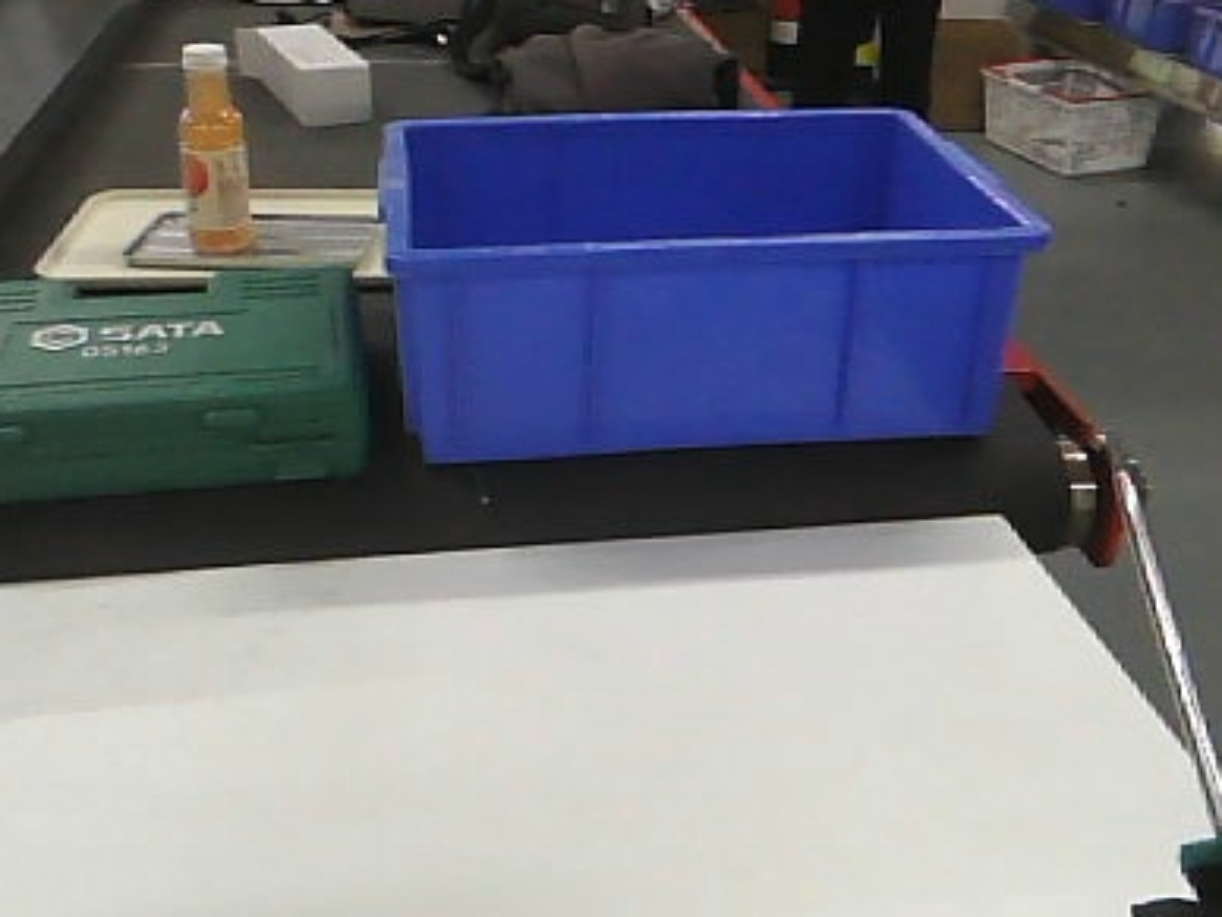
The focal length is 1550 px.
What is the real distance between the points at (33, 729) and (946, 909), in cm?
54.8
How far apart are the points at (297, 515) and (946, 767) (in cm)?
48.7
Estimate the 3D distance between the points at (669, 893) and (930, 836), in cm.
15.2
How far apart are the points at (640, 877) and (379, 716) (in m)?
0.21
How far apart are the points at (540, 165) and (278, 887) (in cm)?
75.3
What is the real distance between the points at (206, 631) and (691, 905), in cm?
40.2
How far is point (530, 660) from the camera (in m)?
1.01
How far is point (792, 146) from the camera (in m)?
1.40
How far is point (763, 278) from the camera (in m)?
1.11
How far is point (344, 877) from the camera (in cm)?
82.2
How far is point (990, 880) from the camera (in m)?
0.82
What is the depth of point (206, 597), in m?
1.07
